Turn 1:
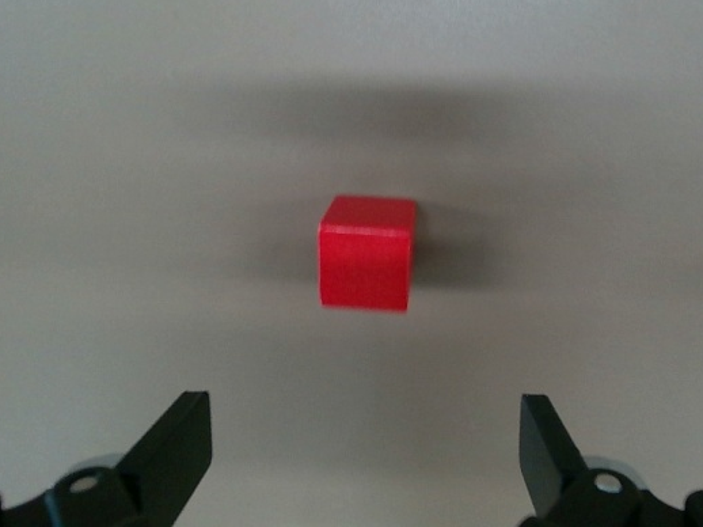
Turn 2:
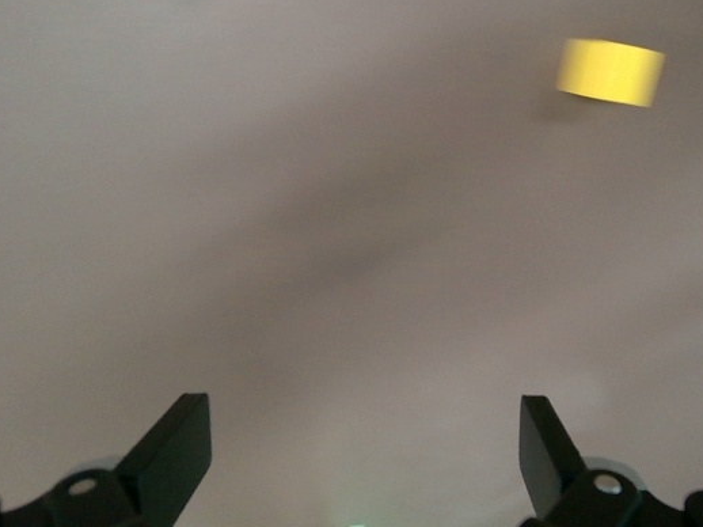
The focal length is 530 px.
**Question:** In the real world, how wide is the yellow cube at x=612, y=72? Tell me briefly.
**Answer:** Probably around 53 mm.

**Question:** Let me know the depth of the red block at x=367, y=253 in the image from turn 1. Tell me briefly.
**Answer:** Maybe 268 mm.

